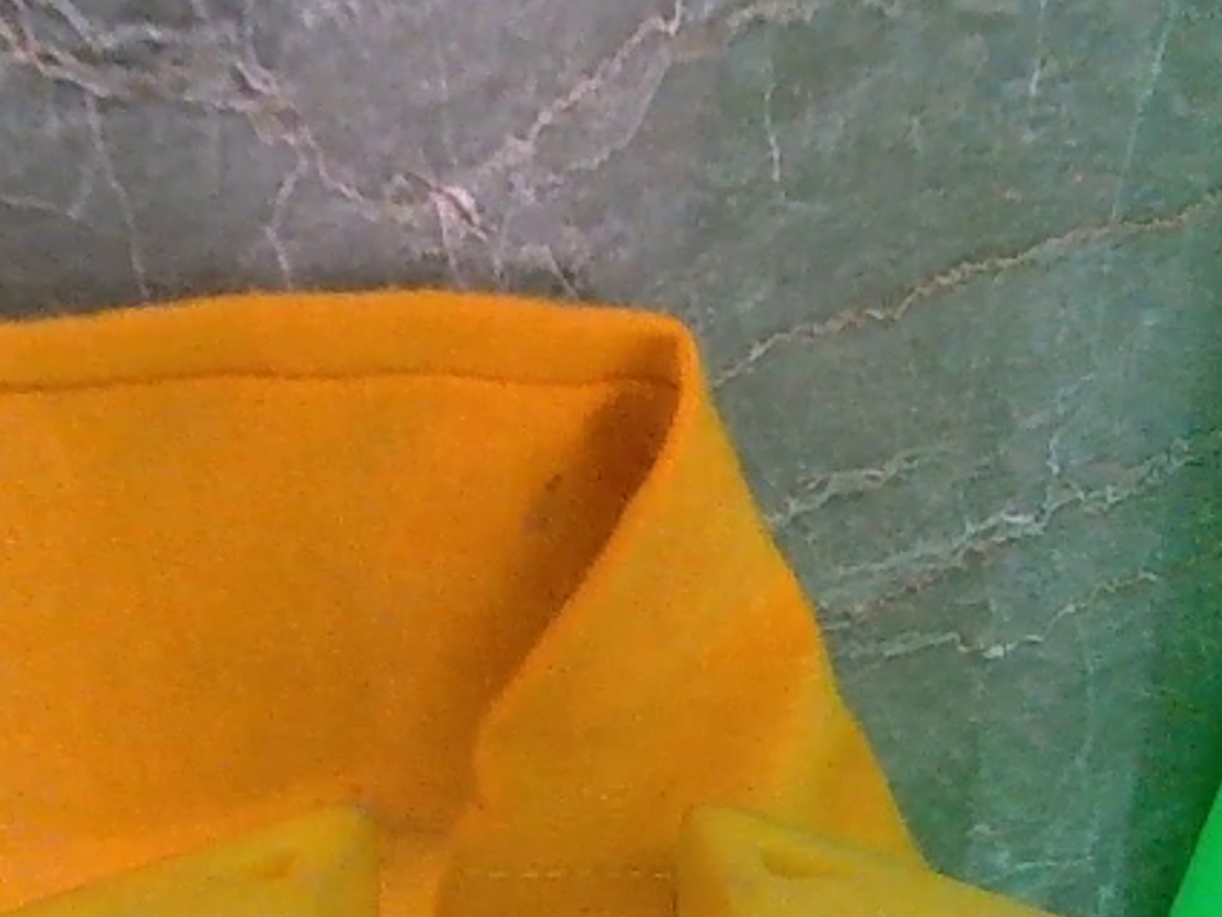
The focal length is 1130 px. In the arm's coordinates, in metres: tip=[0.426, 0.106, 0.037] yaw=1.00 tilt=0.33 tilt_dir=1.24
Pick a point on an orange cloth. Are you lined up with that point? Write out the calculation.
Orange cloth: at (116, 590)
Spot straight below the gripper: (501, 791)
Offset right in the image ≈ -0.030 m
Offset up in the image ≈ 0.024 m
Image right, in the arm's axes = (cos(yaw), sin(yaw)) = (cos(1.00), sin(1.00)) = (0.540, 0.841)
Image up, in the arm's axes = (-sin(yaw), cos(yaw)) = (-0.841, 0.540)
Move = offset right · image right + offset up · image up = -0.030 · (0.540, 0.841) + 0.024 · (-0.841, 0.540) = (-0.036, -0.012) m
Target = tip + move = (0.426, 0.106) + (-0.036, -0.012) = (0.390, 0.094) m
Length of the move = √((-0.036)² + (-0.012)²) = 0.038 m
Lined up (within 0.02 m)? 0.038 ≥ 0.02, so no
